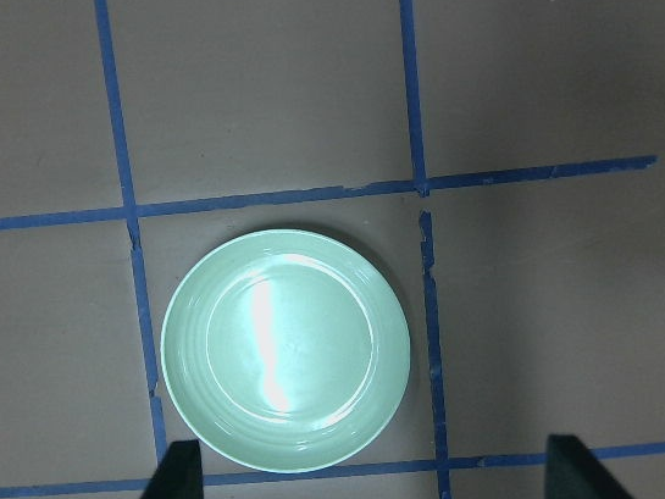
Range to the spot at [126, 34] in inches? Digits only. 17.8
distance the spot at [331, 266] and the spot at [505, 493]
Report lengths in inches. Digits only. 9.9
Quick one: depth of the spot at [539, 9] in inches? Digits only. 17.3
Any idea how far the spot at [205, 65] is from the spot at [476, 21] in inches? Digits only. 8.6
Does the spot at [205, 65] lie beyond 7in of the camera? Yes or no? yes
